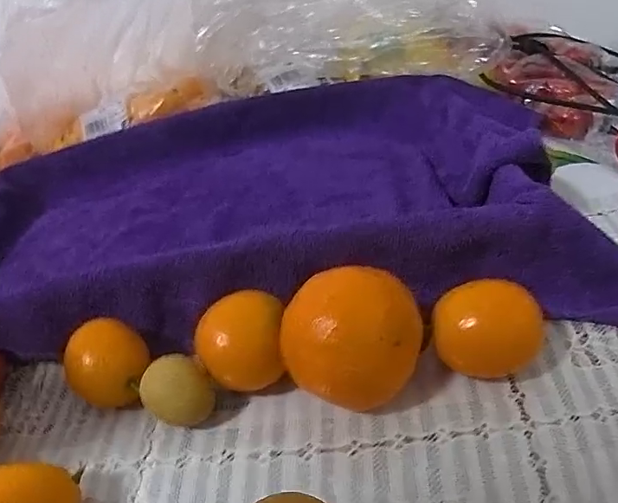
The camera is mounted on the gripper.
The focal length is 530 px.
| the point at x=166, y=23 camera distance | 38.1 centimeters |
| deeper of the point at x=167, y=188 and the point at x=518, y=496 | the point at x=167, y=188 |
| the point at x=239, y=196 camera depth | 30.1 centimeters |
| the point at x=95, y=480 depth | 15.5 centimeters |
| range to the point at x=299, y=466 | 14.8 centimeters |
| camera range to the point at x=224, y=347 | 16.7 centimeters |
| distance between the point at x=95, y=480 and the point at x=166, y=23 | 34.4 centimeters |
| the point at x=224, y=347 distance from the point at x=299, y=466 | 4.5 centimeters |
